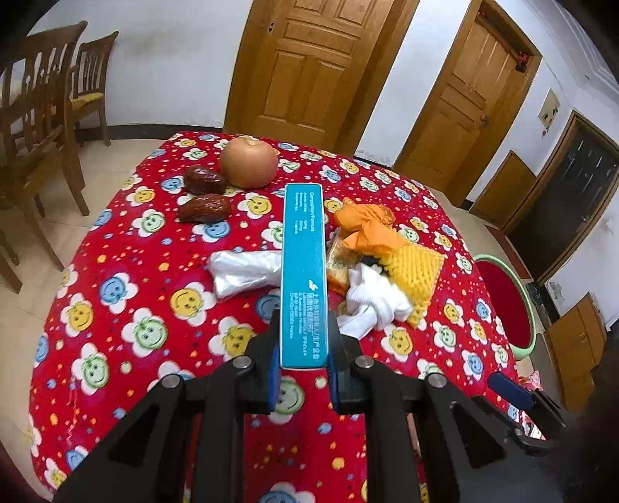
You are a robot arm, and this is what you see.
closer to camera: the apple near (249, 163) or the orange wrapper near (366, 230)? The orange wrapper sits closer.
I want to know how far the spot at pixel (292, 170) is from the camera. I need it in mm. About 345 mm.
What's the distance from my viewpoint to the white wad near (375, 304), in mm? The camera is 175 mm from the white wad near (375, 304).
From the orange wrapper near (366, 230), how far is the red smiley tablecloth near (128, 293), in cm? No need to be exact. Close to 21 cm.
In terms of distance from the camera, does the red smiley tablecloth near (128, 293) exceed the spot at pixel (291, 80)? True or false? false
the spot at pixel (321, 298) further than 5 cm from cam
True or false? true
